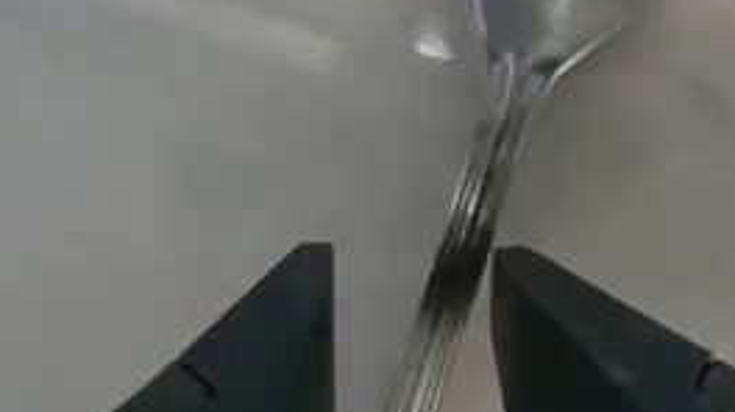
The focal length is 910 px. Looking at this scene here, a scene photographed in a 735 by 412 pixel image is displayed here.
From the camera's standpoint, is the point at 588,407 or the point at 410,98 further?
the point at 410,98

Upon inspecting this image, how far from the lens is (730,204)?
0.111 metres

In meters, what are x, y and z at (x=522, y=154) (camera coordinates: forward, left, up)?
(0.115, -0.020, 0.007)

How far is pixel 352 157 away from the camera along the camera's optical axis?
11.9 centimetres

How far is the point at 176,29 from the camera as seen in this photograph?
11.9 cm

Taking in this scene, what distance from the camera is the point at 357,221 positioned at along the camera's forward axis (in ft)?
0.398

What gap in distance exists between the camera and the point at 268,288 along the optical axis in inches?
3.57

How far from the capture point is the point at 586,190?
0.376ft

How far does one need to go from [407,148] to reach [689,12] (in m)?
0.038

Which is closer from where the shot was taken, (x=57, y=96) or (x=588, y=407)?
(x=588, y=407)

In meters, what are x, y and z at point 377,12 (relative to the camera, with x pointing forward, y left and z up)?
(0.114, -0.001, 0.025)

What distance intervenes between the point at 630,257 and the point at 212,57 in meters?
0.060

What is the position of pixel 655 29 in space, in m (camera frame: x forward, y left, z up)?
(0.109, -0.035, 0.022)

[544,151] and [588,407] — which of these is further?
[544,151]

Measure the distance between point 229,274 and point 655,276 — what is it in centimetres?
5.6

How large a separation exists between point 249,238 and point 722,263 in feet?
0.200

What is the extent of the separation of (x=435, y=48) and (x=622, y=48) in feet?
0.075

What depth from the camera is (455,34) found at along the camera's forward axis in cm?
11.3

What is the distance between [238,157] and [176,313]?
2.5 centimetres

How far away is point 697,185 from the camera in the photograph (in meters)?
0.111

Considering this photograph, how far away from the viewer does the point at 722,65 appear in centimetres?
10.8
